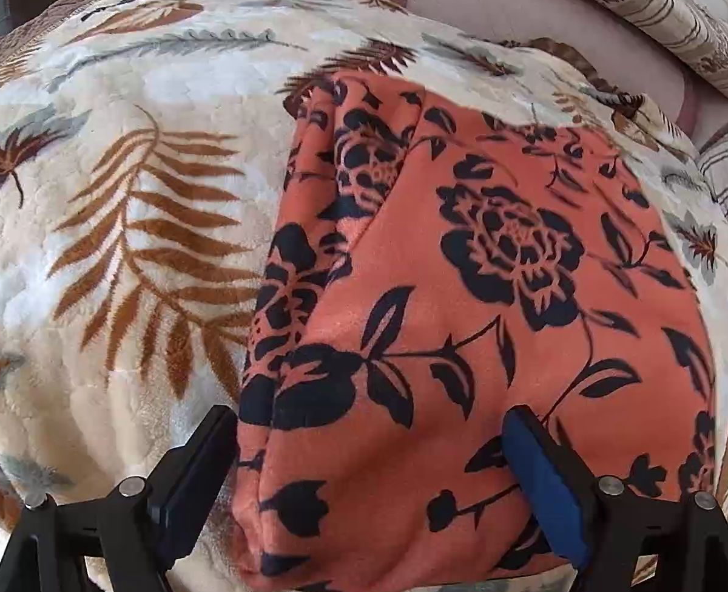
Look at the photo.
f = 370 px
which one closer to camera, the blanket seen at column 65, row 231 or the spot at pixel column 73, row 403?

the spot at pixel column 73, row 403

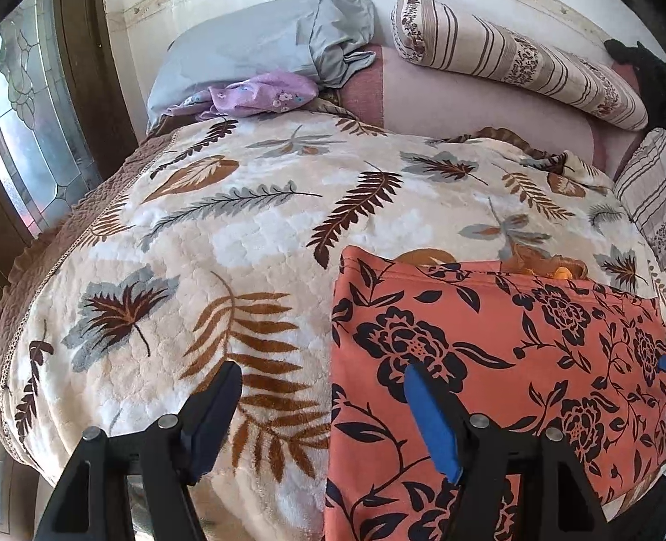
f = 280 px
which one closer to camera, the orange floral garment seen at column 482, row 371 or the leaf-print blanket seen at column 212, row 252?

the orange floral garment

